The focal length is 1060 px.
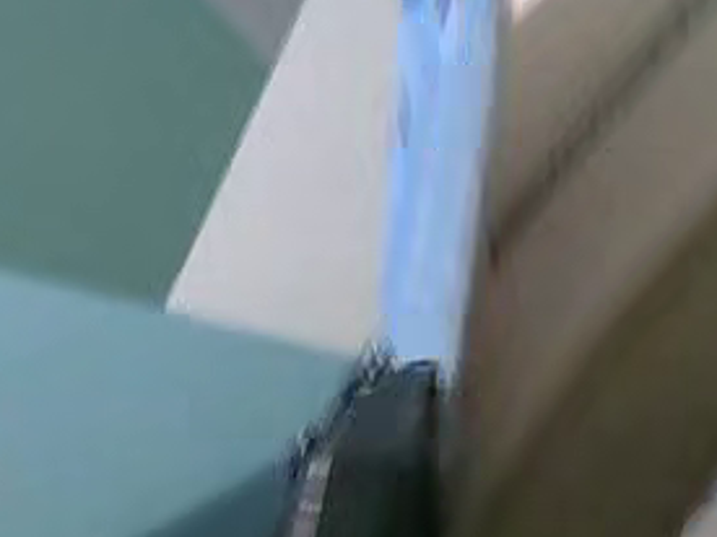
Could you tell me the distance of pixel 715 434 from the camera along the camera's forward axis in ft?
0.305

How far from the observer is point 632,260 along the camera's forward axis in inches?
3.55

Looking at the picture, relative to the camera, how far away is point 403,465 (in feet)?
0.267

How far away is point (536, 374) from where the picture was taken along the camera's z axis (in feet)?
0.310

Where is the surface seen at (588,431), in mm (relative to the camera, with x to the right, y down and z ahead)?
(21, 15, 92)

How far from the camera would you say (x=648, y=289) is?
88mm

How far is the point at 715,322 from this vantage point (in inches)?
3.47

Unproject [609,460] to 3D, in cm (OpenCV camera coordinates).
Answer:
(2.3, 1.7, 9.3)

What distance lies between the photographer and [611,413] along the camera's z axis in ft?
0.300

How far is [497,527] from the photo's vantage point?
9.4 cm

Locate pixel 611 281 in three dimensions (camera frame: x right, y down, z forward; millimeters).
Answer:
(23, 1, 91)

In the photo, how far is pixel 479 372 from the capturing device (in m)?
0.103

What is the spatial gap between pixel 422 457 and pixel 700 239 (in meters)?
0.029
